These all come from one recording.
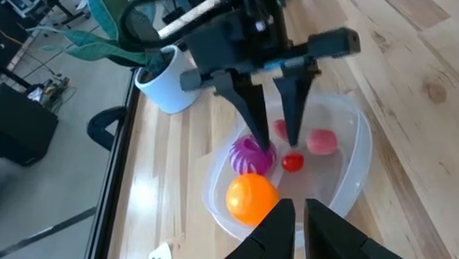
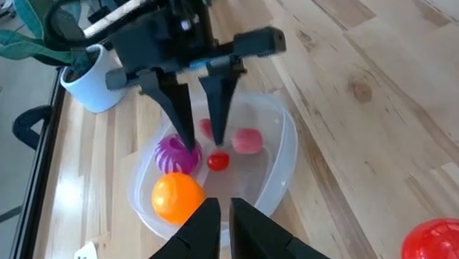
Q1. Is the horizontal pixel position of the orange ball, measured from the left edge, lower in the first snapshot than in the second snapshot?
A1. no

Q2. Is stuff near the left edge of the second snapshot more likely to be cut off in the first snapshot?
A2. no

